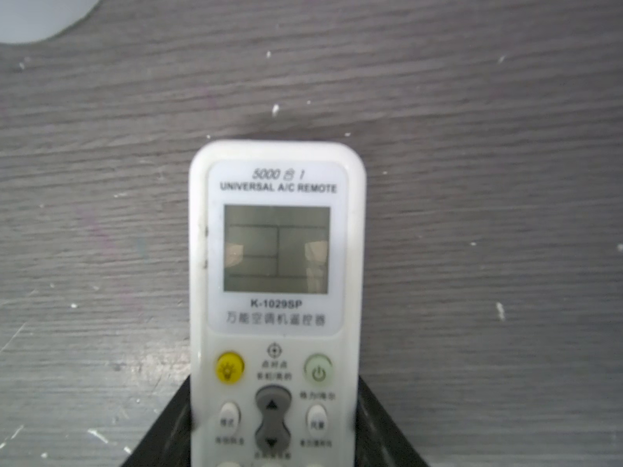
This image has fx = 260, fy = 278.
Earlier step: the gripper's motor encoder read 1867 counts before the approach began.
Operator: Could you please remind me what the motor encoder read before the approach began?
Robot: 1867 counts
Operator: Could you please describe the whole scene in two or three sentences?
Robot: A white universal A/C remote with a small grey screen and several buttons, including a yellow one and a pale green one, is on a grey wood-grain surface. The surface has scattered light scuffs and specks, and part of a white object shows in the top left corner. Dark gripper fingers are visible on either side of the remote at the bottom.
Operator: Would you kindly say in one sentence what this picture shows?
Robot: A white universal air conditioner remote with a blank screen lies on a grey wood-grain surface, with dark gripper fingers at the bottom edge.
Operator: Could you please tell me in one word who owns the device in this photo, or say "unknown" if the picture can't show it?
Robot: Unknown
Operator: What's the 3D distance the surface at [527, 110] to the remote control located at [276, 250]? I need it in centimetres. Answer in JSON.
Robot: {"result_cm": 9.6}
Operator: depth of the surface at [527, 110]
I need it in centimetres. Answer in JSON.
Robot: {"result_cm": 10.0}
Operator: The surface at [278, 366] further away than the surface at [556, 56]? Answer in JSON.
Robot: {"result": false}
